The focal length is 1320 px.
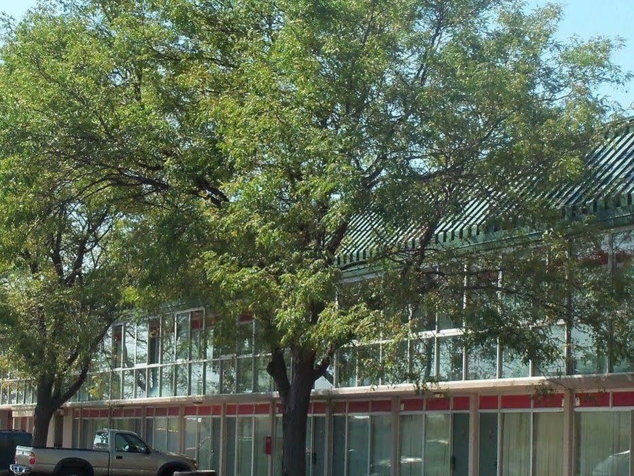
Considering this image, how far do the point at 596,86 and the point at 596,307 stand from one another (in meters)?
3.86

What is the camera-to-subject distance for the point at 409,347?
2583 centimetres

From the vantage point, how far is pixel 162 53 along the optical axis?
84.2 ft

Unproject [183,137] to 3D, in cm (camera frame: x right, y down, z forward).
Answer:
(-248, -186, 2480)

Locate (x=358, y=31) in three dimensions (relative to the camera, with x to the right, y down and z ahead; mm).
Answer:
(694, -3452, 22577)

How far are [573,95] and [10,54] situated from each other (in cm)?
1087

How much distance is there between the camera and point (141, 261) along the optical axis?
25.6m

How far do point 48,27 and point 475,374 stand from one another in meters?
11.7

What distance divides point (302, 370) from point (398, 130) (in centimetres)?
613

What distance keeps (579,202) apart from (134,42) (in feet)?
29.4

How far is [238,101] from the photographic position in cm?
2398

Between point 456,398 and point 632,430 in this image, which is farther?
point 456,398

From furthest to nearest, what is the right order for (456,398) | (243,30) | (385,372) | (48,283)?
(48,283), (456,398), (243,30), (385,372)

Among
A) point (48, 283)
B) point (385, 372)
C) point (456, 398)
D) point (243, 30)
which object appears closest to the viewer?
point (385, 372)

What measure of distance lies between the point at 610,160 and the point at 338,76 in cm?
743

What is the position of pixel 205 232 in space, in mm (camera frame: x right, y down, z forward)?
(-1996, -88, 23749)

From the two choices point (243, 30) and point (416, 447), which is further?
point (416, 447)

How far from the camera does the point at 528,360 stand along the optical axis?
74.4 ft

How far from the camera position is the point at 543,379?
88.4 feet

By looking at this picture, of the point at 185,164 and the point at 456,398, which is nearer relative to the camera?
the point at 185,164

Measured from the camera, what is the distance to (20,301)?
125ft

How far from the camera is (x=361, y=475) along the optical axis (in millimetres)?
35147

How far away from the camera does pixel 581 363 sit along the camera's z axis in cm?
2621
